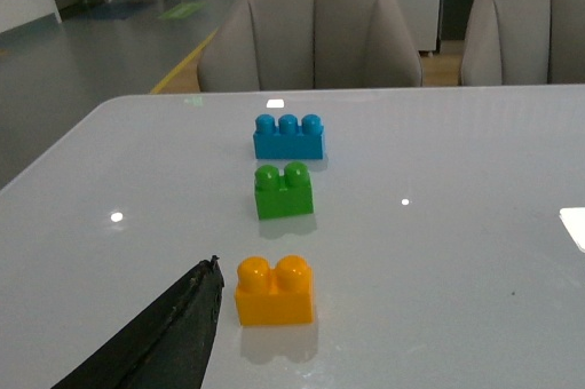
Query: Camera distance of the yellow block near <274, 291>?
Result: 37.7 centimetres
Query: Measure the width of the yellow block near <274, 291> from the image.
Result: 6.4 centimetres
